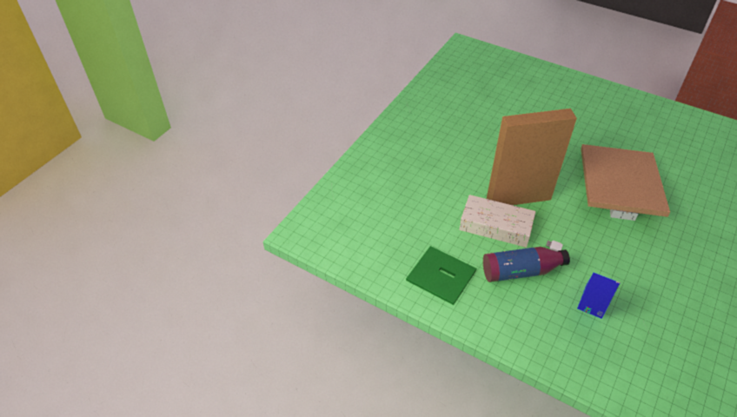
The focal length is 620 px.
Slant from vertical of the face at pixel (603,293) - 0 deg
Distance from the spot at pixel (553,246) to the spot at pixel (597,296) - 16.3 centimeters
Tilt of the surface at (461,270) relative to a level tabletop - 0 deg
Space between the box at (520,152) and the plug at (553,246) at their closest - 10.7 centimeters
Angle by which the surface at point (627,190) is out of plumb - 81 deg
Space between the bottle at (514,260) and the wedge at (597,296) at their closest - 4.8 centimeters
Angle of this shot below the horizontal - 48 deg
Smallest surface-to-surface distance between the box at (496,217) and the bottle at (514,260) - 2.7 centimeters
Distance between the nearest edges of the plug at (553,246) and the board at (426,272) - 15.4 centimeters
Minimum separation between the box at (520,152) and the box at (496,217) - 0.9 centimeters
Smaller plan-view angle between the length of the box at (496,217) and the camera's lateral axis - 20 deg
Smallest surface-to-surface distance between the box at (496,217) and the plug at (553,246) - 3.5 centimeters
